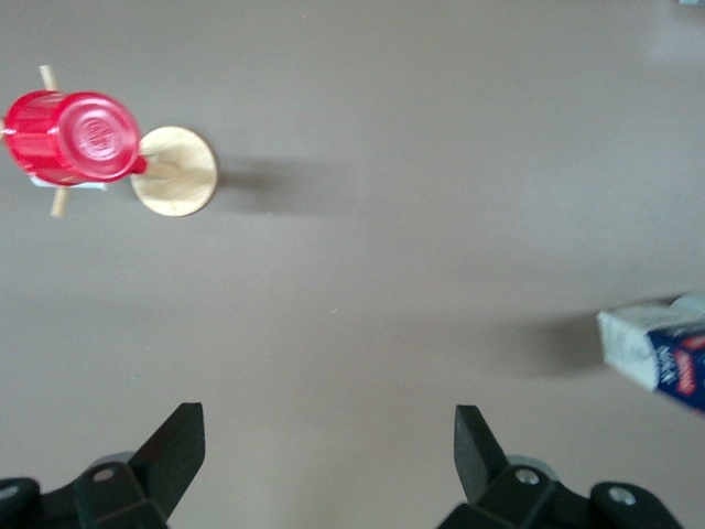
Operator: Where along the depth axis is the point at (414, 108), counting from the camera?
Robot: 22.5 inches or so.
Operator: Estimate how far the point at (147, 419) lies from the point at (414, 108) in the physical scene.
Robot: I'd say 23.9 inches.
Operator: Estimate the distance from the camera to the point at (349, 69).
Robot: The point at (349, 69) sits about 22.5 inches away.
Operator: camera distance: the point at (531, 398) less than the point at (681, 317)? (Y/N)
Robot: N.
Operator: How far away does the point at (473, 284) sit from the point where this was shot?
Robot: Approximately 23.3 inches.
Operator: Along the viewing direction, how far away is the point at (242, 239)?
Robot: I'd say 24.0 inches.
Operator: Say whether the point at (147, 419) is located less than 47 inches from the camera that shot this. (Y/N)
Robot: Y.
